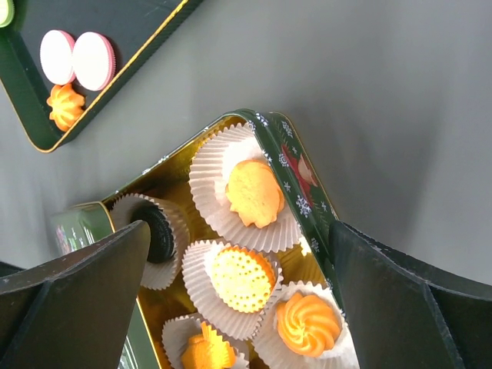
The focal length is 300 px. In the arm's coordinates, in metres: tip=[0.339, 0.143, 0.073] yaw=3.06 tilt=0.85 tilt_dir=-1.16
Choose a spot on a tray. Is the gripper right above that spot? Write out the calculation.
Tray: at (135, 26)
Going straight down, the gripper lands at: (264, 214)
Gap right in the image ~ -0.117 m
Gap up in the image ~ 0.128 m
Image right, in the arm's axes = (cos(yaw), sin(yaw)) = (cos(3.06), sin(3.06)) = (-0.997, 0.082)
Image up, in the arm's axes = (-sin(yaw), cos(yaw)) = (-0.082, -0.997)
Move = gap right * image right + gap up * image up = -0.117 * (-0.997, 0.082) + 0.128 * (-0.082, -0.997) = (0.106, -0.137) m
Goal = tip + move = (0.339, 0.143) + (0.106, -0.137) = (0.445, 0.006) m
Length of the move = sqrt(0.106**2 + (-0.137)**2) = 0.173 m
Lined up (within 0.02 m)? 0.173 >= 0.02, so no
